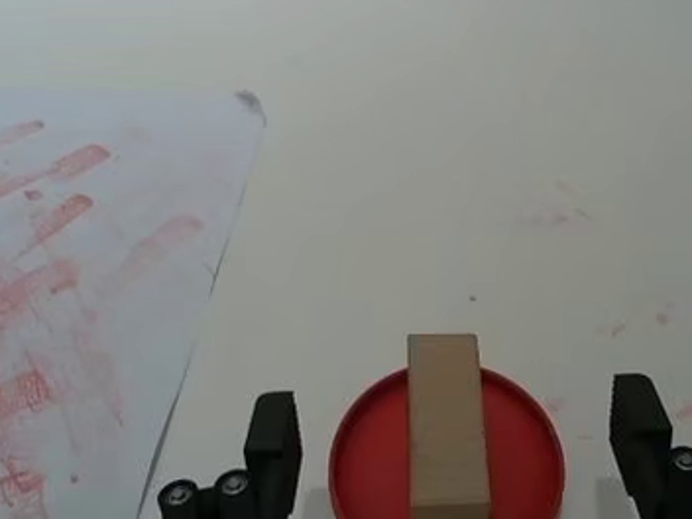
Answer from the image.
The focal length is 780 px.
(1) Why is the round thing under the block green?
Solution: It's red, not green.
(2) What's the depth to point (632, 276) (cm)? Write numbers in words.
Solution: Twenty-six centimetres
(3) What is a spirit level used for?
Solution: A spirit level is used to check whether a surface is perfectly horizontal or vertical.
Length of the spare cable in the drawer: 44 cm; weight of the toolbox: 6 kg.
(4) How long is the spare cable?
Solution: The spare cable is 44 cm long.
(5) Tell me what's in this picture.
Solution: A tan block rests across a round red object between two black gripper fingers, on a pale surface with a red-smeared sheet of paper to the left.
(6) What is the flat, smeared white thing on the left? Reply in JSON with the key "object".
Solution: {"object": "sheet of paper"}
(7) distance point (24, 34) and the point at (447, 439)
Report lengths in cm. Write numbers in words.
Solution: Twenty-nine centimetres
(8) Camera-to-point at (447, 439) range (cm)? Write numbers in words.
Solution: Twenty centimetres
